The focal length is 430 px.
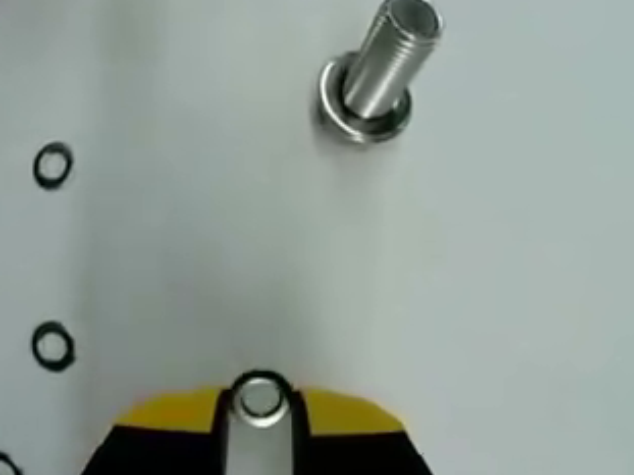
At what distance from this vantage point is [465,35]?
187 millimetres

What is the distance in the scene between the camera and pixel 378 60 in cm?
11.9

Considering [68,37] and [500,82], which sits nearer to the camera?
[68,37]

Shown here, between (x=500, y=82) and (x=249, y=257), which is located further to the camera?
(x=500, y=82)

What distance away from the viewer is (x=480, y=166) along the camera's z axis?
0.577 feet

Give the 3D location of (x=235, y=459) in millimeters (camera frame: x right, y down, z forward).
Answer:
(-26, 82, 141)

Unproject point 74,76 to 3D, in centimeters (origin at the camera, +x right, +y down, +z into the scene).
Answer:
(-9.9, -6.7, 14.9)

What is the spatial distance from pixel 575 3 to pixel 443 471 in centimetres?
27.2

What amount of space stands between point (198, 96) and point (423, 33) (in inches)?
3.64

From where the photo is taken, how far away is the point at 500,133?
0.593 ft

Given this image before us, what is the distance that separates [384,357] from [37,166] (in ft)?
0.501

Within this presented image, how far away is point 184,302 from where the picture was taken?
14.6cm

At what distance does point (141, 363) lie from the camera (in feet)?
0.460

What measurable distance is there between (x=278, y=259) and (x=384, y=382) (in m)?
0.061

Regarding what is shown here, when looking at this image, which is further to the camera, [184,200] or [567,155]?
[567,155]

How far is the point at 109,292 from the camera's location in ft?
0.464

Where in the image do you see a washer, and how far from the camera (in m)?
(261, 398), 0.128 m

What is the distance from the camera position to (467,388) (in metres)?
0.161
